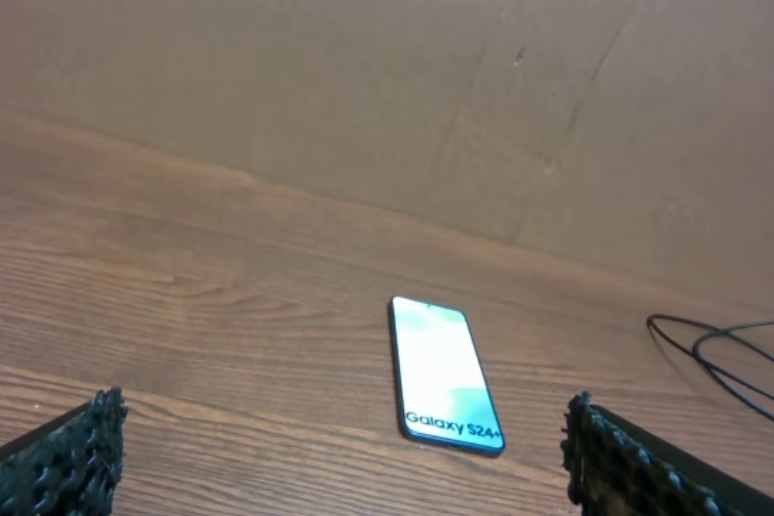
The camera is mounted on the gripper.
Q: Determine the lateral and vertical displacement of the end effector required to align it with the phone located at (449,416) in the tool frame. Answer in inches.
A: right: 2.8 inches, down: 6.9 inches
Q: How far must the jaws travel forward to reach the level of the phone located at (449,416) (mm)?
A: 177 millimetres
